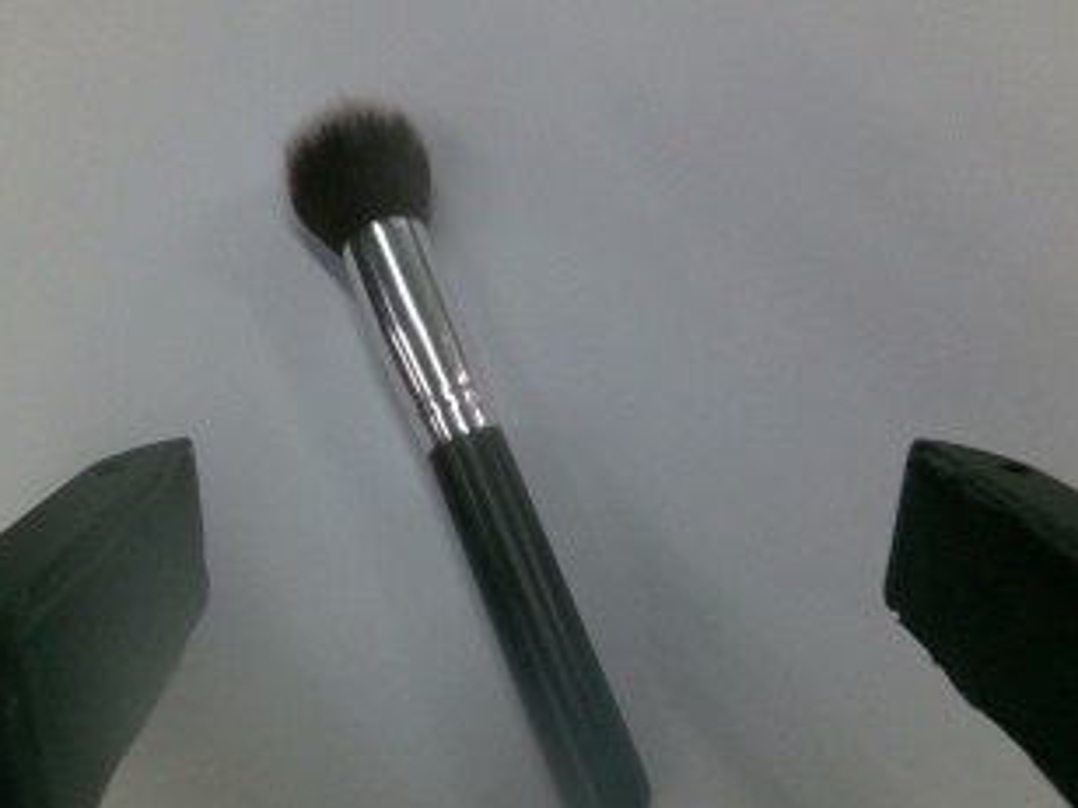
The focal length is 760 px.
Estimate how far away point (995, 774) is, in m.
0.14
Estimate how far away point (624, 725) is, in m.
0.14
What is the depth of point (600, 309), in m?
0.18
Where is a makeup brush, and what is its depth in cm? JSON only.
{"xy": [358, 155], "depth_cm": 16.4}
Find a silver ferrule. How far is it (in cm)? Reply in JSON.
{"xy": [390, 253], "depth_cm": 16.3}
